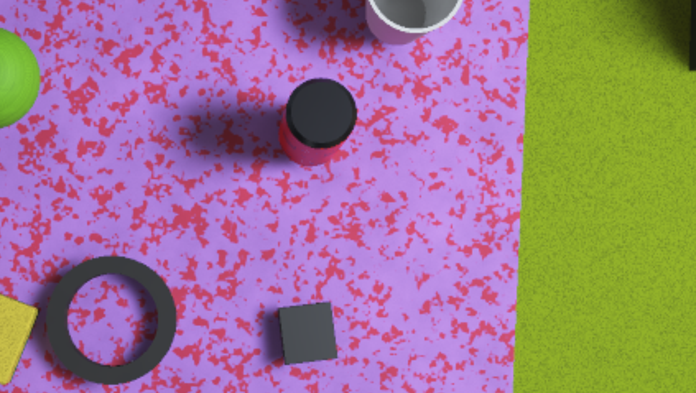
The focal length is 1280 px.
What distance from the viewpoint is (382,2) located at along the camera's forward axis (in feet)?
3.554

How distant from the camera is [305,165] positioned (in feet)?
3.473

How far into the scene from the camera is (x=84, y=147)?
1.054 meters

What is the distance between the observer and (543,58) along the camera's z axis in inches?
78.57

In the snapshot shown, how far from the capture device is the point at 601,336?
6.462ft

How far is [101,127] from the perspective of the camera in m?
1.056
